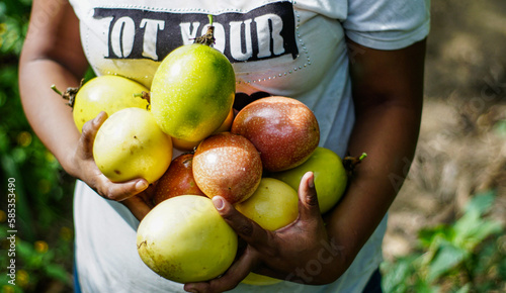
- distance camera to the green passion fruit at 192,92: 59.0cm
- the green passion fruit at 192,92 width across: 7.4cm
